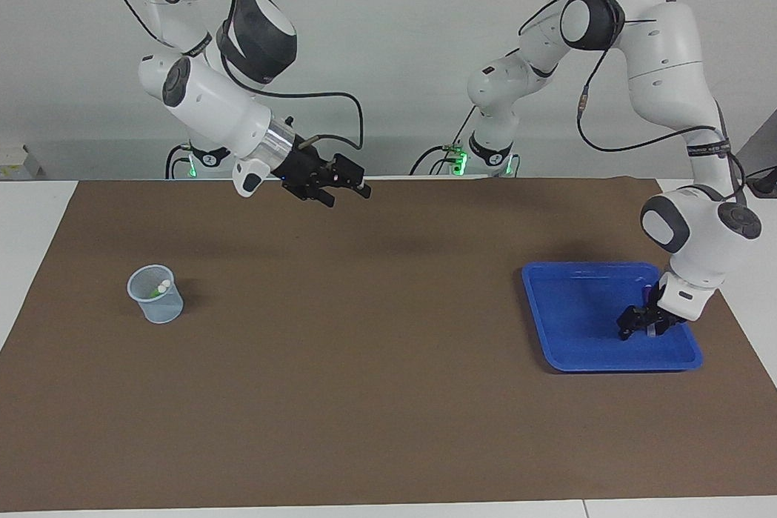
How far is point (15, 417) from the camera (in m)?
0.858
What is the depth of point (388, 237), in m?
1.129
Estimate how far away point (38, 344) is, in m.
0.942
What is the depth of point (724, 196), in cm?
80.9
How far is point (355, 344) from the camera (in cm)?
95.9
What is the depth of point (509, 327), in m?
0.989
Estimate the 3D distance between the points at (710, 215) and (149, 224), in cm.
116.2
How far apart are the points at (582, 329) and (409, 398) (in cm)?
41.3
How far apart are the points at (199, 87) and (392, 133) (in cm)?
141.4
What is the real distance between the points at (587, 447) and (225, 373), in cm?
70.4
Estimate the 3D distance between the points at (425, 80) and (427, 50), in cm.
12.0
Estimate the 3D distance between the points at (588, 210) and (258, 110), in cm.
92.0
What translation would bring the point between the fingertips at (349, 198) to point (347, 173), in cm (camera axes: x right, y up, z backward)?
-0.1, 2.4, 10.0
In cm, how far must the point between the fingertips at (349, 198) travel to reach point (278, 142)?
19.8
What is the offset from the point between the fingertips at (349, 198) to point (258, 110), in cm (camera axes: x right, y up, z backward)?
-12.5, 9.8, 18.0
